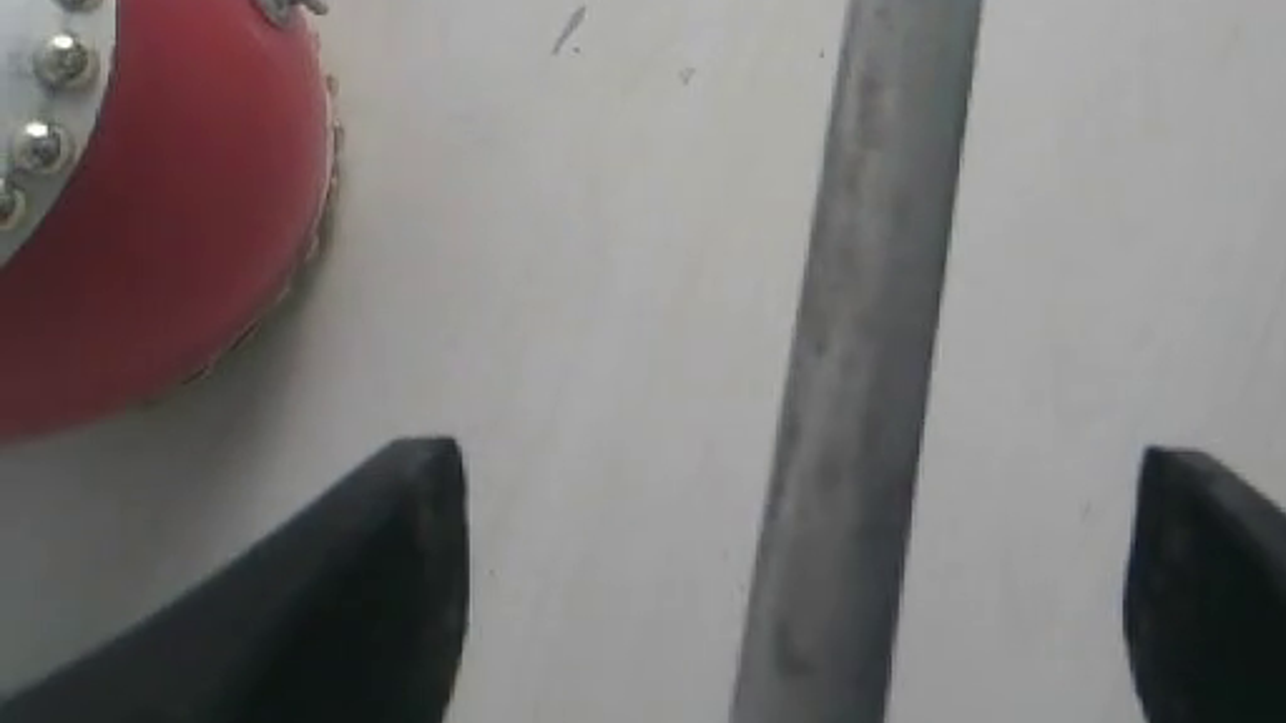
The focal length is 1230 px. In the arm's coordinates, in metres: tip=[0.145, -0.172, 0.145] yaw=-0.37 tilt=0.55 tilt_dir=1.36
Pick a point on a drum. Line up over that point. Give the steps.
Drum: pixel (164, 101)
Spot straight below the gripper: (872, 474)
Error right in the picture ~ -0.122 m
Error up in the picture ~ 0.068 m
Picture right, in the arm's axes = (cos(yaw), sin(yaw)) = (cos(-0.37), sin(-0.37)) = (0.932, -0.362)
Picture up, in the arm's axes = (-sin(yaw), cos(yaw)) = (0.362, 0.932)
Move = error right * picture right + error up * picture up = -0.122 * (0.932, -0.362) + 0.068 * (0.362, 0.932) = (-0.089, 0.108) m
Goal = tip + move = (0.145, -0.172) + (-0.089, 0.108) = (0.056, -0.064) m
Length of the move = sqrt((-0.089)**2 + 0.108**2) = 0.140 m
Lined up to begin with (within 0.02 m)? 0.140 >= 0.02, so no
